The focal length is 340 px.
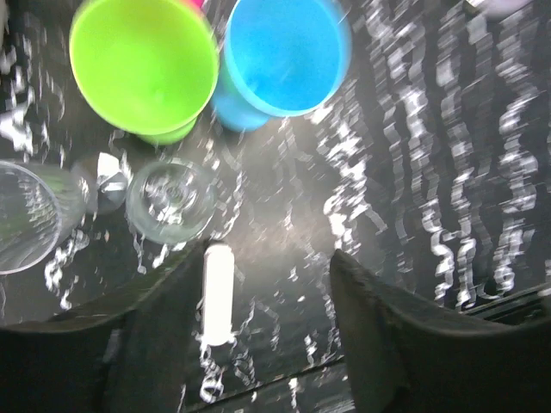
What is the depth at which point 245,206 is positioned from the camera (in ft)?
1.28

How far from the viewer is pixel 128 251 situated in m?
0.37

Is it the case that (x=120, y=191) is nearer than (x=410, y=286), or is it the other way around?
(x=120, y=191)

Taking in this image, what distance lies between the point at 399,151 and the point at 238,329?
0.30m

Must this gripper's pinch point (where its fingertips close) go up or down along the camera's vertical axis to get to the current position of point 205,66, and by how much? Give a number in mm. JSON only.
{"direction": "up", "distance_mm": 109}

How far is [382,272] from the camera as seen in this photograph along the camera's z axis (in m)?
0.45

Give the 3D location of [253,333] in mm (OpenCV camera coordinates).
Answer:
(-20, 154, 415)

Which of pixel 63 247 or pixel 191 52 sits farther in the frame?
pixel 63 247

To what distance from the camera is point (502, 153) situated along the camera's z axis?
1.543ft

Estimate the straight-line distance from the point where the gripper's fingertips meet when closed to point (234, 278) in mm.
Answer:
261

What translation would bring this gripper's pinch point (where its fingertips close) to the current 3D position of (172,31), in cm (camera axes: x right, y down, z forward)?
(-5.9, -13.0, 6.0)

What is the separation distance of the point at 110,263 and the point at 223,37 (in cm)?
27.3

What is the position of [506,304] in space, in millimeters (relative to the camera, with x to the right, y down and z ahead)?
(363, 146, 510)

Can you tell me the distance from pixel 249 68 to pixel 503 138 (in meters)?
0.38

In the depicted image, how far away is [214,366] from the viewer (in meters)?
0.41

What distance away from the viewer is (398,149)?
42.9 cm

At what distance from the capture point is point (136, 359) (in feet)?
0.23

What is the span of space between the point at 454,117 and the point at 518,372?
480 millimetres

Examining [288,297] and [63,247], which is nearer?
[63,247]

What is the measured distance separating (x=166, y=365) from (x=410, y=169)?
0.42m

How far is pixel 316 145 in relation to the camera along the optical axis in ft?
1.32

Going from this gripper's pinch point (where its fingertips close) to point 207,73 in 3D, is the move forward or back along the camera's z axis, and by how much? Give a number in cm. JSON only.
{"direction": "forward", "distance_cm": 6.2}

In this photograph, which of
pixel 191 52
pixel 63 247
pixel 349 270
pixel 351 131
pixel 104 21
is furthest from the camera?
pixel 351 131

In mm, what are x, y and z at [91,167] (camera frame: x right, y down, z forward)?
(-183, -43, 346)

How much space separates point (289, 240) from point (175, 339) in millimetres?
315

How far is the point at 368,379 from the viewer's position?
0.08 meters

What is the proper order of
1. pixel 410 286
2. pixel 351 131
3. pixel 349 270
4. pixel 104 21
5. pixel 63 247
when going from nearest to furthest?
pixel 349 270 → pixel 104 21 → pixel 63 247 → pixel 351 131 → pixel 410 286
